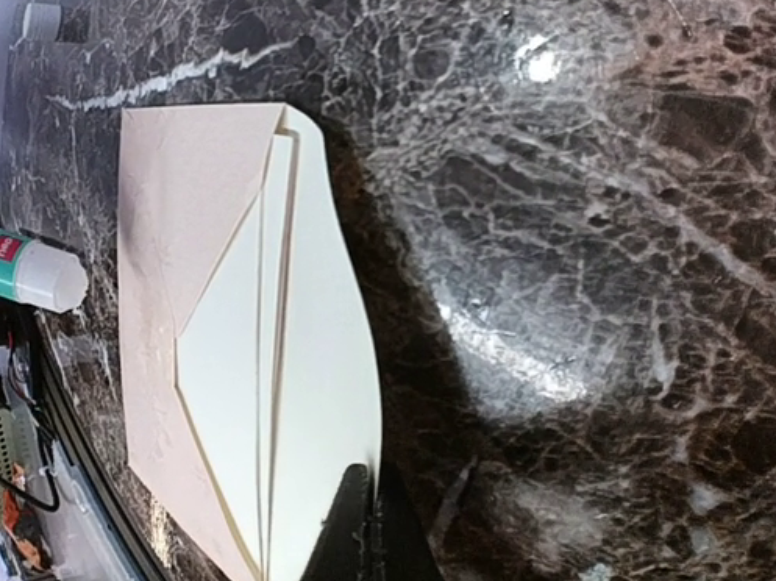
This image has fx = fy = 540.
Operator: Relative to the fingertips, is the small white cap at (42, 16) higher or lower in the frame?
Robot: Higher.
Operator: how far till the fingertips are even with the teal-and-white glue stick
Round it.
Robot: Roughly 7 centimeters.
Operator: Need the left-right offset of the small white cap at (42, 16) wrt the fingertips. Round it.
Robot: Left by 21 centimeters.
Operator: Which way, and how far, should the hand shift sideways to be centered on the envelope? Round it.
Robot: Left by 3 centimeters.
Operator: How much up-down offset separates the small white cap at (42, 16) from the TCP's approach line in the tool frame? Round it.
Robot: Up by 8 centimeters.
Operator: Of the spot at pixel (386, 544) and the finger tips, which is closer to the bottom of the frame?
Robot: The spot at pixel (386, 544).
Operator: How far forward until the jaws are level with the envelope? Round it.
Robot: Roughly 4 centimeters.
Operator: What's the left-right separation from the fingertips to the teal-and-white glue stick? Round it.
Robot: Left by 12 centimeters.
